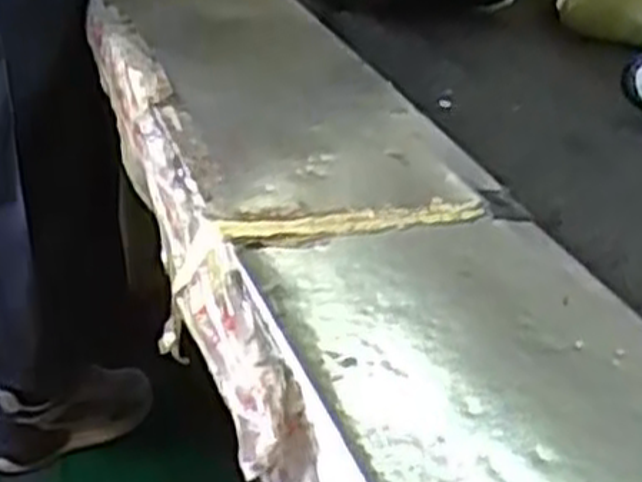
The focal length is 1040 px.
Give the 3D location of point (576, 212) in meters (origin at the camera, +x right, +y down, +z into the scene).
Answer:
(0.211, -0.024, 0.869)

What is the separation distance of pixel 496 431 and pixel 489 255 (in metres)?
0.198

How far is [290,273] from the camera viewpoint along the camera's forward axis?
64.5cm

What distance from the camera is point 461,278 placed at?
663 mm

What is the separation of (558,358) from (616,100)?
23.00 inches

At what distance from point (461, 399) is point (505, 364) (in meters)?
0.043

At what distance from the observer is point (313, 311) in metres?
0.618

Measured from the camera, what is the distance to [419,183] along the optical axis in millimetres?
843

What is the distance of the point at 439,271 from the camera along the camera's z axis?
67.0cm

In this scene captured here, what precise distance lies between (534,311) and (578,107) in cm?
53.0

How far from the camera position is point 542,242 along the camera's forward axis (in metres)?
0.711

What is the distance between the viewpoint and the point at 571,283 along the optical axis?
66.1cm

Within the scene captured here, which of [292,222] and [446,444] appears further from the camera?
[292,222]

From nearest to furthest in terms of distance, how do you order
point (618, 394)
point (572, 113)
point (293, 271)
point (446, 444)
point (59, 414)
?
1. point (446, 444)
2. point (618, 394)
3. point (293, 271)
4. point (572, 113)
5. point (59, 414)

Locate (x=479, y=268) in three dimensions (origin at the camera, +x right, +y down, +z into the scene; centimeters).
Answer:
(10.3, 1.8, 68.0)

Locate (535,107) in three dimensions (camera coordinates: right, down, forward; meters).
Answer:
(0.225, -0.139, 1.100)

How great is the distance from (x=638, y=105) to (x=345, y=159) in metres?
0.431

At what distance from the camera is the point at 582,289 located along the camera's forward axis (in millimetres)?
657

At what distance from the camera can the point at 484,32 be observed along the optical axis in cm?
138.0

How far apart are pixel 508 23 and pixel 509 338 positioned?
2.823ft

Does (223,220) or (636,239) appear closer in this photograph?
(223,220)

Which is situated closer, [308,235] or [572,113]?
[308,235]

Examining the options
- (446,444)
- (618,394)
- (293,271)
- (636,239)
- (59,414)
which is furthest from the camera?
(59,414)
